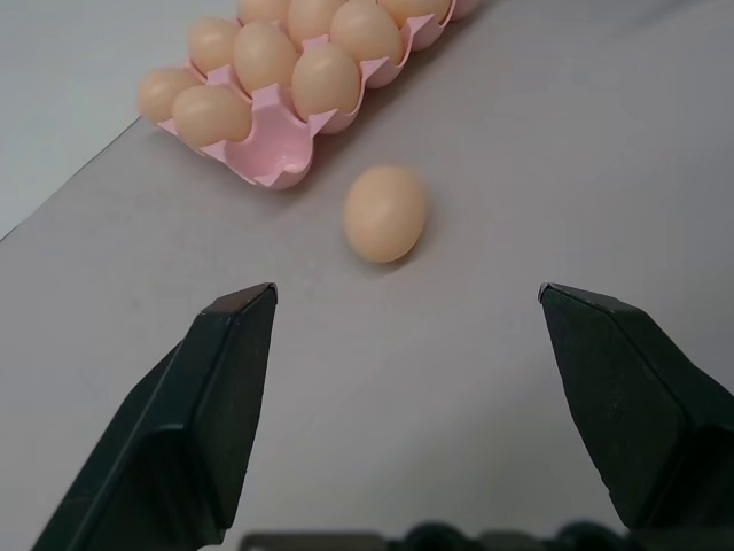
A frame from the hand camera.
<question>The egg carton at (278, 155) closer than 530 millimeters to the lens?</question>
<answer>Yes</answer>
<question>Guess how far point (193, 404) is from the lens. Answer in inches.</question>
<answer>2.4 inches or so.</answer>
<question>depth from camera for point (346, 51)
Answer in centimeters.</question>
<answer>Around 24.8 centimeters.</answer>
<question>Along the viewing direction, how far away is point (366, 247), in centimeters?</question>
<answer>Around 20.2 centimeters.</answer>
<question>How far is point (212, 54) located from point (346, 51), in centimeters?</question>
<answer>My estimate is 9.4 centimeters.</answer>
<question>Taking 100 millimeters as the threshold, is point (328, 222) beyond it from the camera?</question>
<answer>Yes</answer>
